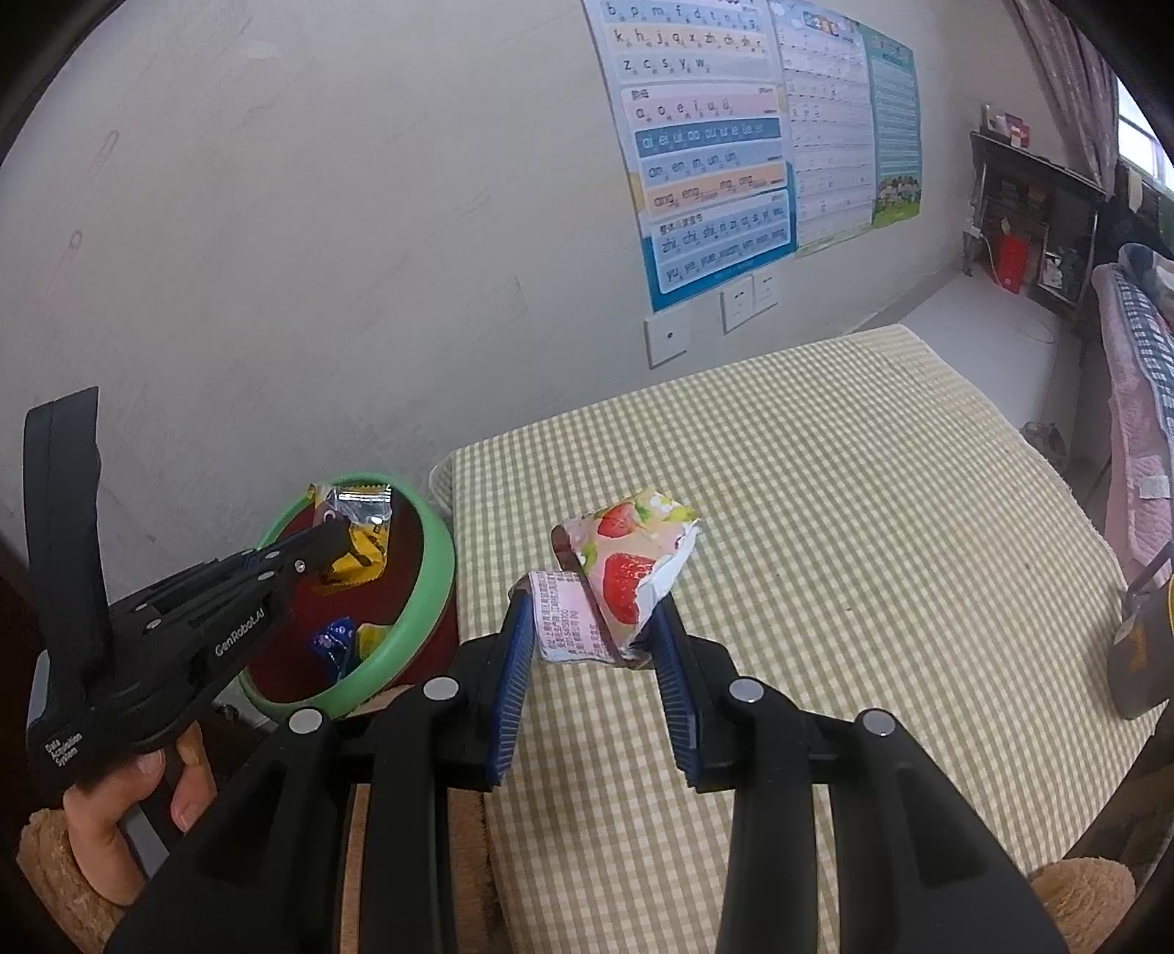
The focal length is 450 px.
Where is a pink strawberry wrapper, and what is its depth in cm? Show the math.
Location: (629, 548)
Endpoints: (593, 596), (698, 527)
Apparent span = √((698 − 593)² + (596 − 527)²) = 126 px
True span ≈ 3.6 cm
Distance = focal length × true span / apparent span = 450 × 3.6 / 126 = 12.9 cm
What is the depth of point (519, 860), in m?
0.192
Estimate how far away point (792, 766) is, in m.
0.054
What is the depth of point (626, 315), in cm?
63.8
